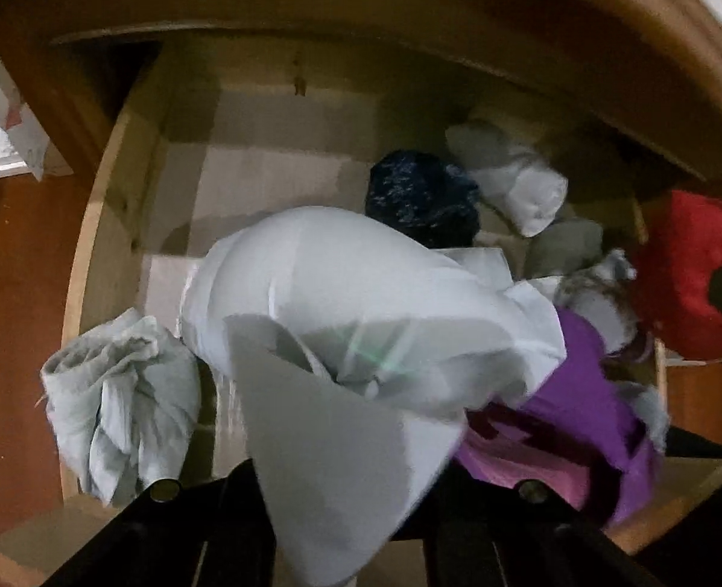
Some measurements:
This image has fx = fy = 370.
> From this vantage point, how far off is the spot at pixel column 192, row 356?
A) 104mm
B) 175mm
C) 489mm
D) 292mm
B
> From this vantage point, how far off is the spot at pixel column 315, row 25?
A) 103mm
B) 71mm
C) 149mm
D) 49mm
A
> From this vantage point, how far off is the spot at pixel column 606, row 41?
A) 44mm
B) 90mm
B
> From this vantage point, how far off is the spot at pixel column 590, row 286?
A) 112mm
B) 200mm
B
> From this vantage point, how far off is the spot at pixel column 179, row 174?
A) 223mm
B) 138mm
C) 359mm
A
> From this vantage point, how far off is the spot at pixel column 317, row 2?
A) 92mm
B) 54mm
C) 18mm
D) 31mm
A
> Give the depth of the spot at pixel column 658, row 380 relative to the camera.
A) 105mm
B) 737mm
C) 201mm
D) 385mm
C
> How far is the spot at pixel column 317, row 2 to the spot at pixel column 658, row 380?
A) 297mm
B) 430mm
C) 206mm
A
